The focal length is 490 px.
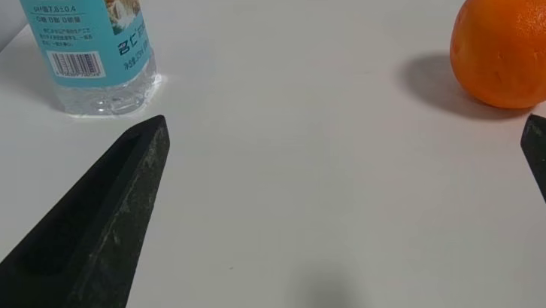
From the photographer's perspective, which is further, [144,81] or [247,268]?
[144,81]

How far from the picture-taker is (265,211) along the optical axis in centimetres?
26.4

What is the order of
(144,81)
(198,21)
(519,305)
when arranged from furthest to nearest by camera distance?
(198,21), (144,81), (519,305)

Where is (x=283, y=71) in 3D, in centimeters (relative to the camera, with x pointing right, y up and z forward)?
(0.8, 6.0, 34.8)

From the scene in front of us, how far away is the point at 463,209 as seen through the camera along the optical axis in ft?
0.834

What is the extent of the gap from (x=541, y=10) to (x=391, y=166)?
0.117 m

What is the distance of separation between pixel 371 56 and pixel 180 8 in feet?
0.575

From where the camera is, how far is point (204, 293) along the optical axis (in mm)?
235

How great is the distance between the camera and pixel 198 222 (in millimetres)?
263

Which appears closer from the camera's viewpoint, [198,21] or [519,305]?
[519,305]

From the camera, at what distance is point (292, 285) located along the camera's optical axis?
233mm

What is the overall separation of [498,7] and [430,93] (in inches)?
3.03

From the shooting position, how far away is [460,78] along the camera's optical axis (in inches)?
11.78

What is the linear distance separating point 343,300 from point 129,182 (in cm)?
14.9

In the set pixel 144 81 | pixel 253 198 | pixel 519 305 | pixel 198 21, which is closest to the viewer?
pixel 519 305

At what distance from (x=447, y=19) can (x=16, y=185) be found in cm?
33.0

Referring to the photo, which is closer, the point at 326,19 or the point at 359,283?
the point at 359,283

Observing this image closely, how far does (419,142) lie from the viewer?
0.953 feet

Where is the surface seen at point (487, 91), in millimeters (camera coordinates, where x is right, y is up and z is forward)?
(130, 38, 285)

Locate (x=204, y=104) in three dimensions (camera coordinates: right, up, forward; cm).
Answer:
(-4.5, 3.4, 33.1)

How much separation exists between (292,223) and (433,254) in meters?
0.073

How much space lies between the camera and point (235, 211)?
26.7cm

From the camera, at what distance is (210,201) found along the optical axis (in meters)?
0.272
